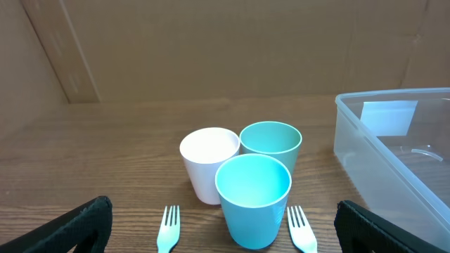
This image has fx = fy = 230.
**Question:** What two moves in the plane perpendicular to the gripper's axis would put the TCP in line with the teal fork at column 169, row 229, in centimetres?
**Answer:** left: 6.7, down: 15.9

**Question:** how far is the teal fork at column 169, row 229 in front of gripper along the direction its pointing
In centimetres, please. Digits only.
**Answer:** 12.1

